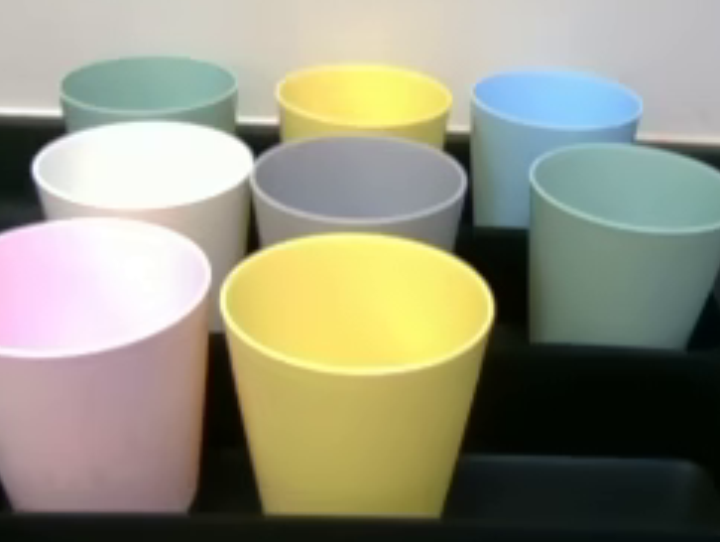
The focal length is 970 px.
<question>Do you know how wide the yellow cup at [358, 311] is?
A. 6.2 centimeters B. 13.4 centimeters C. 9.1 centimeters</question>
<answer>A</answer>
